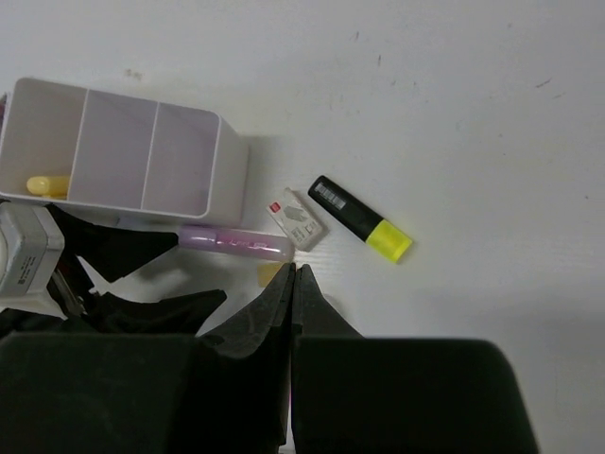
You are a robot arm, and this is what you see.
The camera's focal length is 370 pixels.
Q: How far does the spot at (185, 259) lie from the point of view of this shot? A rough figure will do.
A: 0.38 m
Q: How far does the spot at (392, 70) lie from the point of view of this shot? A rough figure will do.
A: 0.36 m
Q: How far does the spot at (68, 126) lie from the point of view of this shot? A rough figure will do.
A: 0.32 m
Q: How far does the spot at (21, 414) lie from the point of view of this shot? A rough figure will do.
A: 0.03 m
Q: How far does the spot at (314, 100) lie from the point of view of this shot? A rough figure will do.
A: 0.37 m
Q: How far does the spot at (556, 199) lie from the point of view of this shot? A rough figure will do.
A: 0.31 m
